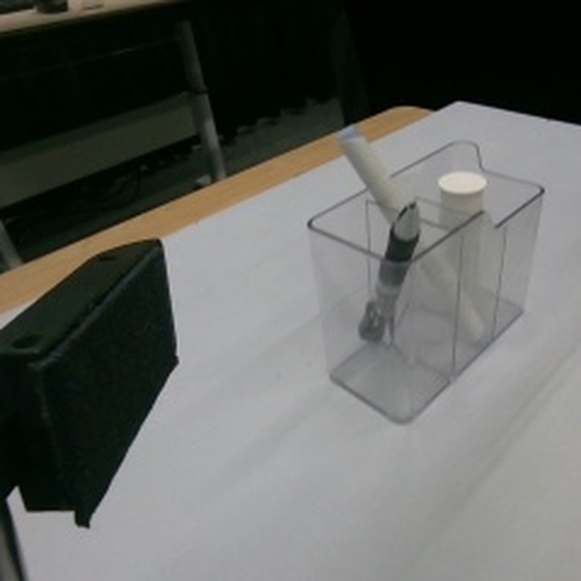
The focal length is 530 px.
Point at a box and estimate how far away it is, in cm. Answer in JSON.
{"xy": [458, 303], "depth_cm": 26.5}
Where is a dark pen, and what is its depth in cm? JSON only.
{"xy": [378, 311], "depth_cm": 23.9}
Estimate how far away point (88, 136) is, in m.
1.667
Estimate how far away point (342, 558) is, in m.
0.224
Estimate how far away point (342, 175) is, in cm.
53.5
